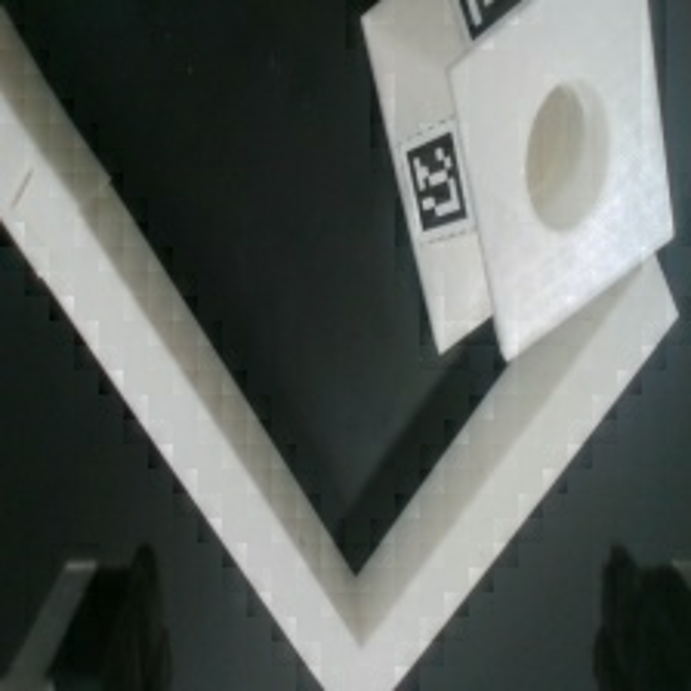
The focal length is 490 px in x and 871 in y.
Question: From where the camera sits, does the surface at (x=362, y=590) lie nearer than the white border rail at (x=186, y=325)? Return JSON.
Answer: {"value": false}

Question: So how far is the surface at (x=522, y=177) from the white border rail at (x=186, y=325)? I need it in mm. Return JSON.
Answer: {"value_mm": 136}

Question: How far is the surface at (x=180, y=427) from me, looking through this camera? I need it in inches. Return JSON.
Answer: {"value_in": 7}

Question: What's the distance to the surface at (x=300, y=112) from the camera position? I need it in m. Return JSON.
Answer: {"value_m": 0.20}

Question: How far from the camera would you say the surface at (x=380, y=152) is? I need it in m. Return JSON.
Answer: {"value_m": 0.20}

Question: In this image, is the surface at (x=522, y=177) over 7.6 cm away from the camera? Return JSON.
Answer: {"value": true}

